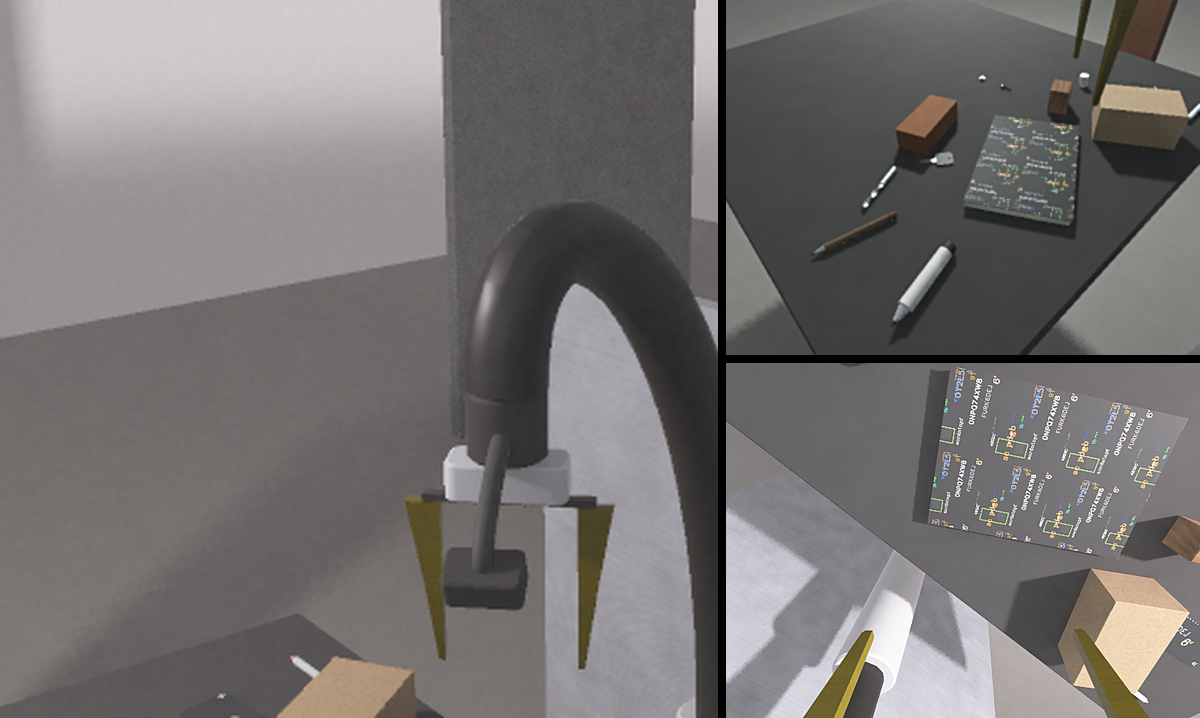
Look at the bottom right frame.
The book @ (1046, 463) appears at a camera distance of 10 inches.
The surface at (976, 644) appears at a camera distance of 37 inches.
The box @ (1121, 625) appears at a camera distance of 11 inches.
